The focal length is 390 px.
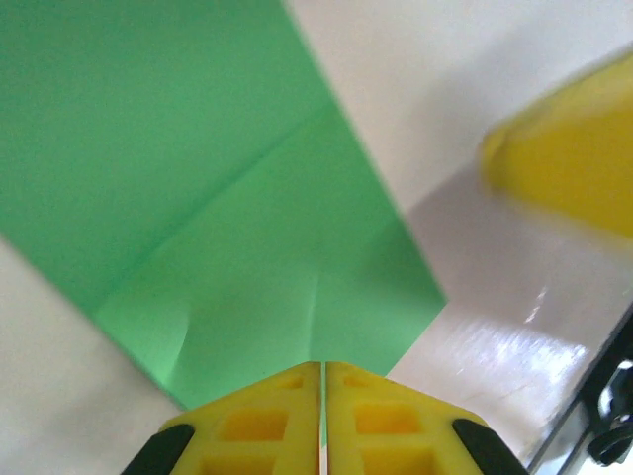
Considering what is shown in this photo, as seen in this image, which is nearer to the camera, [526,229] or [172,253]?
[172,253]

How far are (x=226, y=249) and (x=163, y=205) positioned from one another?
2.2 centimetres

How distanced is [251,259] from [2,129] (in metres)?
0.07

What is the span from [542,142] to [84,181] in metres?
0.10

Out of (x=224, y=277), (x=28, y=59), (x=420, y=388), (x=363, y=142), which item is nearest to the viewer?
(x=28, y=59)

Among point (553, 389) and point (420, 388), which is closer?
point (420, 388)

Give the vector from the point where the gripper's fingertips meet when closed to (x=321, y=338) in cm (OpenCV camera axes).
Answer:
(0.0, 0.1, 4.2)

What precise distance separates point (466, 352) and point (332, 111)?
122 millimetres

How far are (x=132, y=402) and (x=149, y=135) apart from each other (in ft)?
0.24

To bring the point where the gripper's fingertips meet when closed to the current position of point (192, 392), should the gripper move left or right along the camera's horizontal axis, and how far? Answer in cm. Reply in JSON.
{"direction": "left", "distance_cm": 3.9}

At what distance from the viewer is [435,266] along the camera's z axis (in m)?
0.16

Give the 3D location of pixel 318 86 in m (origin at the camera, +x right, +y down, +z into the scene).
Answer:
(0.001, -0.049, 0.125)

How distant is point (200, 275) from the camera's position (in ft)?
0.37

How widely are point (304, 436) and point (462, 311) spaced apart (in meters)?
0.13

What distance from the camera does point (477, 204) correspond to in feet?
0.56

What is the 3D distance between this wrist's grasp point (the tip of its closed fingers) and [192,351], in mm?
43

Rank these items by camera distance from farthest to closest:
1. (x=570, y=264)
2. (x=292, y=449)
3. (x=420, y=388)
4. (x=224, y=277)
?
(x=570, y=264) → (x=420, y=388) → (x=224, y=277) → (x=292, y=449)

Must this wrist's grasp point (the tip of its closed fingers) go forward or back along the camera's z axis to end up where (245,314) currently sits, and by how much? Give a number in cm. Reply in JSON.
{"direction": "forward", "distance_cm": 2.7}

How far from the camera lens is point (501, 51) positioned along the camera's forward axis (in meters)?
0.17

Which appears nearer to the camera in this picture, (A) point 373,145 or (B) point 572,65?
(A) point 373,145

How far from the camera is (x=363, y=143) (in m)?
0.14

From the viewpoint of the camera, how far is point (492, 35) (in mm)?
164

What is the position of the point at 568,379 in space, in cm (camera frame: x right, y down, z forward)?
(14.6, 8.3, 22.4)

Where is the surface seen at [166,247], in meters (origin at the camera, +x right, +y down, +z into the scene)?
(-0.041, 0.003, 0.107)

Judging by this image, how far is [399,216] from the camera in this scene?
148 mm

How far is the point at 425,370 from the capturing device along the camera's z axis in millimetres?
164

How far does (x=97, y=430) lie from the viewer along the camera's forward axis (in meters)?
0.10
